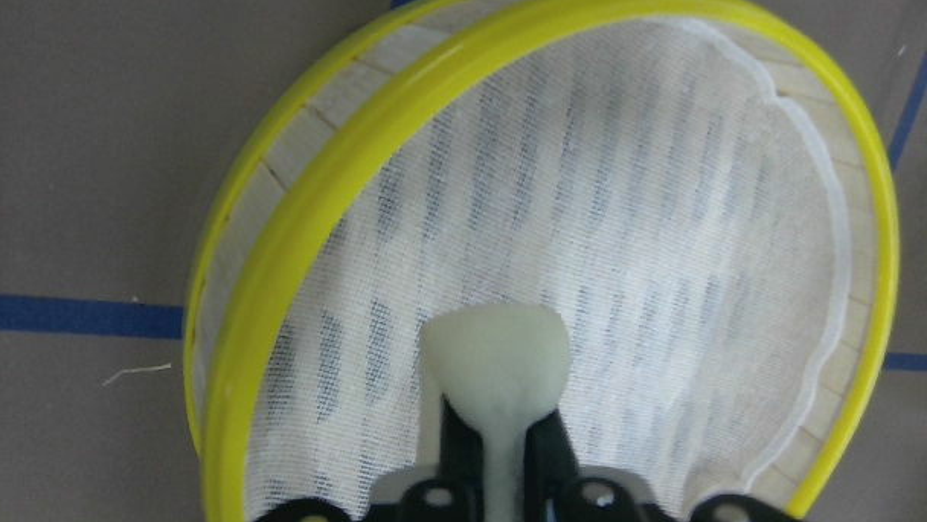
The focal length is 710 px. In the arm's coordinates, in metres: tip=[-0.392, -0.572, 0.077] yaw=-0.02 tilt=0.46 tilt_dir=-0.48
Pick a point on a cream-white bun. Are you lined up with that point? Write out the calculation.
Cream-white bun: pixel (496, 368)
Spot straight below the gripper: (410, 329)
Error right in the image ≈ -0.008 m, after correcting for the viewing angle (in raw pixels, the point is right of the landing spot)
Error up in the image ≈ 0.027 m, after correcting for the viewing angle (in raw pixels, the point is below the landing spot)
Image right, in the arm's axes = (cos(yaw), sin(yaw)) = (cos(-0.02), sin(-0.02)) = (1.000, -0.020)
Image up, in the arm's axes = (-sin(yaw), cos(yaw)) = (0.020, 1.000)
Move = error right × image right + error up × image up = -0.008 × (1.000, -0.020) + 0.027 × (0.020, 1.000) = (-0.007, 0.027) m
Target = tip + move = (-0.392, -0.572) + (-0.007, 0.027) = (-0.399, -0.545) m
Length of the move = √((-0.007)² + 0.027²) = 0.028 m
Lined up (within 0.02 m)? 0.028 ≥ 0.02, so no
